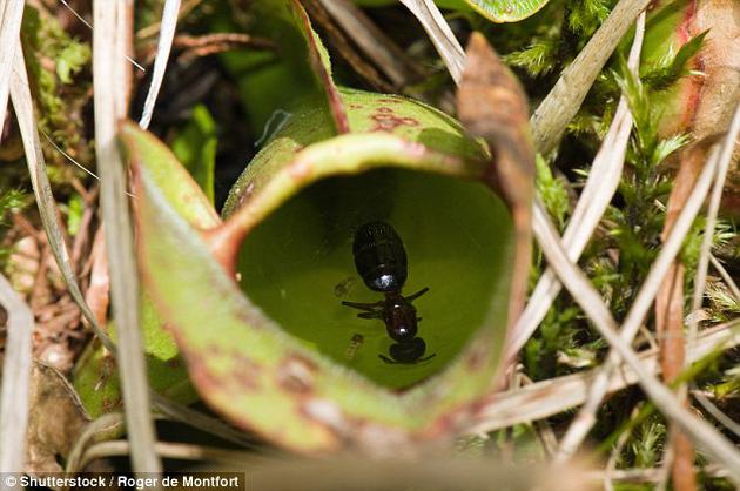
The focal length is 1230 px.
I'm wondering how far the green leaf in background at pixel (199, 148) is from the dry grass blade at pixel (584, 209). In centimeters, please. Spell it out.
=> Four centimetres
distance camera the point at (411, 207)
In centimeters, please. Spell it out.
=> Ten centimetres
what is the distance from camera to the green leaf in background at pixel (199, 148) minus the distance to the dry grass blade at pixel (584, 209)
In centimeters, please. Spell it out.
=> Three centimetres
